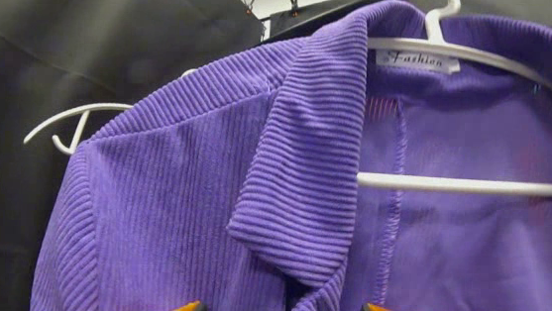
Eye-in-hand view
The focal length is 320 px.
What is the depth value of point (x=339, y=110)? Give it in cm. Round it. Its depth is about 13 cm.
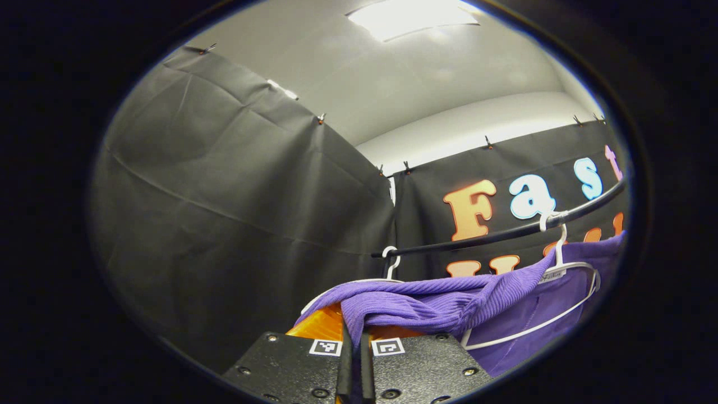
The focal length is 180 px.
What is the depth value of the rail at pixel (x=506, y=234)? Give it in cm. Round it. Its depth is about 20 cm.
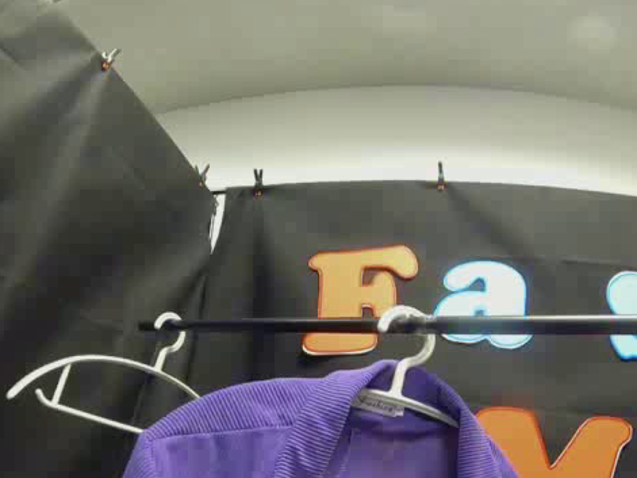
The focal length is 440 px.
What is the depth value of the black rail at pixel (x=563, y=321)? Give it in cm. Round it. Its depth is about 31 cm.
